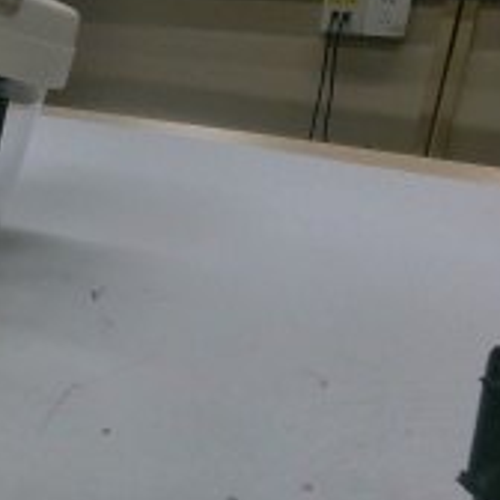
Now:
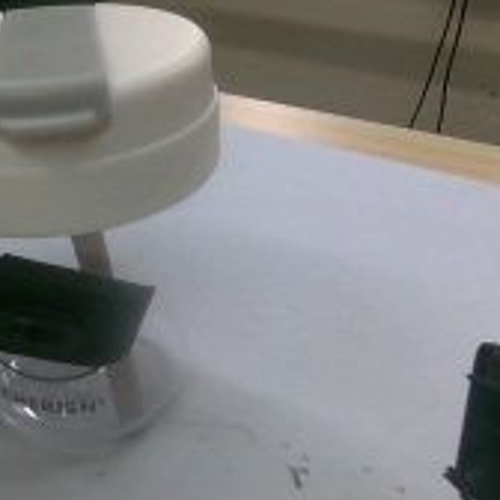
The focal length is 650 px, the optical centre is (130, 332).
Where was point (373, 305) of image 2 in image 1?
[173, 213]
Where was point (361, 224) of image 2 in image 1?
[177, 172]
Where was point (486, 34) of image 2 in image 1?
[354, 95]
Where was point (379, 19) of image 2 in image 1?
[265, 83]
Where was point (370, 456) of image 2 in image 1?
[146, 282]
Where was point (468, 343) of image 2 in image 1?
[233, 229]
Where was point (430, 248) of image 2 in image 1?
[223, 184]
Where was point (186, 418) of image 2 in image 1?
[22, 271]
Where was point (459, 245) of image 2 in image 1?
[245, 181]
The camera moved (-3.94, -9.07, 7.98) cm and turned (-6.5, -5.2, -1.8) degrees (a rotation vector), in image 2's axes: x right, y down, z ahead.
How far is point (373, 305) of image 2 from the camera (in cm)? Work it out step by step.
In image 1: (173, 213)
Lens distortion: small
With the camera's turn undone = (173, 213) rotated by (6.5, 5.2, 1.8) degrees = (240, 136)
Disparity in y = 136 - 305 = -169 px
Pixels from centre = 136 - 332 = -196 px
Depth = (focal length * move down - pixels from centre * move ahead) / disparity = (650 * (-9.07) - (-196) * 7.98) / (-169) = (-5895.5 - (-1564.08)) / (-169) = -4331.42 / (-169) = 25.6 cm
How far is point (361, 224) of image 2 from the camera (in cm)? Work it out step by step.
In image 1: (177, 172)
Lens distortion: small
With the camera's turn undone = (177, 172) rotated by (6.5, 5.2, 1.8) degrees = (246, 91)
Disparity in y = 91 - 224 = -133 px
Pixels from centre = 91 - 332 = -241 px
Depth = (focal length * move down - pixels from centre * move ahead) / disparity = (650 * (-9.07) - (-241) * 7.98) / (-133) = (-5895.5 - (-1923.18)) / (-133) = -3972.32 / (-133) = 29.9 cm
